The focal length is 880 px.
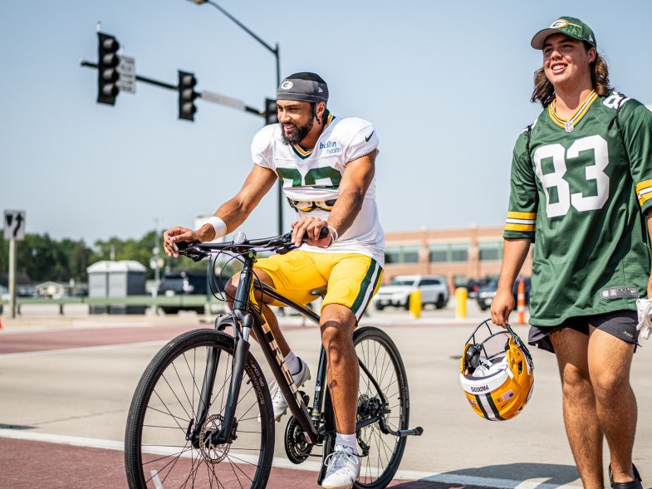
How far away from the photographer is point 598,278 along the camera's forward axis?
3618 millimetres

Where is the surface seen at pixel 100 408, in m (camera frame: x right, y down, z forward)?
(-2.04, 1.48, 8.11)

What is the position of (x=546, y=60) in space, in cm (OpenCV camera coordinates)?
(97, -81, 380)

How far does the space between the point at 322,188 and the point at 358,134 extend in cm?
32

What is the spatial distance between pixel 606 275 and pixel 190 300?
30.0 metres

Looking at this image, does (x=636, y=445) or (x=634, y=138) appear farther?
(x=636, y=445)

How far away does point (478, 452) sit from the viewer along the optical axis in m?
5.55

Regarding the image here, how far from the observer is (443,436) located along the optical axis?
6.19m

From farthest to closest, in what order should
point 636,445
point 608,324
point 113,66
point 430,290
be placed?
point 430,290, point 113,66, point 636,445, point 608,324

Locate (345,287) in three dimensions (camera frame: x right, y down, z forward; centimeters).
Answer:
(9, 20, 408)

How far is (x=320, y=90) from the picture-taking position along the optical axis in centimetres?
423

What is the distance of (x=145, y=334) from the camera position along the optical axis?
19.7 m

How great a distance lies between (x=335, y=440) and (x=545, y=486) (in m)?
1.23

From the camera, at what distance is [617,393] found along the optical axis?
3560 millimetres

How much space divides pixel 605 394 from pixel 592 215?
76 cm

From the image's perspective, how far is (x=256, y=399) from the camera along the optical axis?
386cm

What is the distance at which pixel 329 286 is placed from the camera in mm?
4171

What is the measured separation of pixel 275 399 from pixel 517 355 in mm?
1168

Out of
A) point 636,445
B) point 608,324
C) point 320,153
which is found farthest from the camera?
point 636,445

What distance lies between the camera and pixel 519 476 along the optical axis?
4754 millimetres

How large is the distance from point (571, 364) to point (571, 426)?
0.98 feet

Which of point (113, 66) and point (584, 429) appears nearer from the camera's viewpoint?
point (584, 429)

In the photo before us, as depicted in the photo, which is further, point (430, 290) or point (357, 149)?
point (430, 290)
